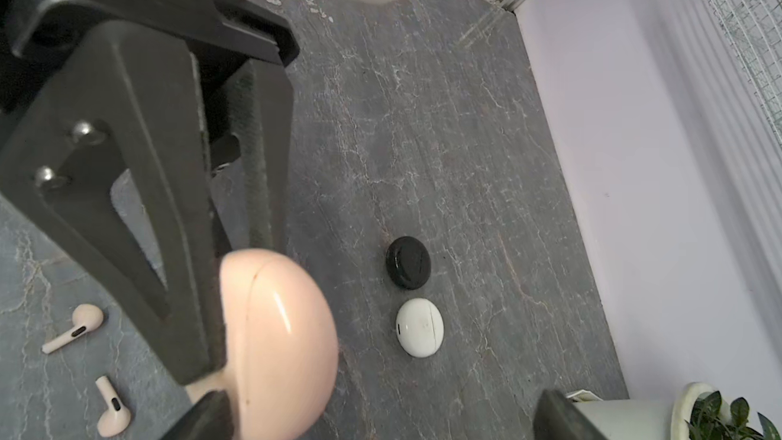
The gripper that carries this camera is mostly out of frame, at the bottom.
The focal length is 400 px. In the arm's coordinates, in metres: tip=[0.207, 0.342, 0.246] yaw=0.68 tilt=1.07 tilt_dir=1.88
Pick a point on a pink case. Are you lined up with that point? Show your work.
Pink case: at (281, 348)
Spot straight below the gripper: (191, 416)
Gap right in the image ≈ -0.025 m, ignoring height (the point only appears right of the landing spot because of the viewpoint)
Gap up in the image ≈ 0.012 m
Image right, in the arm's axes = (cos(yaw), sin(yaw)) = (cos(0.68), sin(0.68)) = (0.778, 0.629)
Image up, in the arm's axes = (-sin(yaw), cos(yaw)) = (-0.629, 0.778)
Move = gap right * image right + gap up * image up = -0.025 * (0.778, 0.629) + 0.012 * (-0.629, 0.778) = (-0.027, -0.006) m
Target = tip + move = (0.207, 0.342) + (-0.027, -0.006) = (0.180, 0.336) m
Distance to move = sqrt((-0.027)^2 + (-0.006)^2) = 0.028 m
Lined up (within 0.02 m)? 0.028 >= 0.02, so no
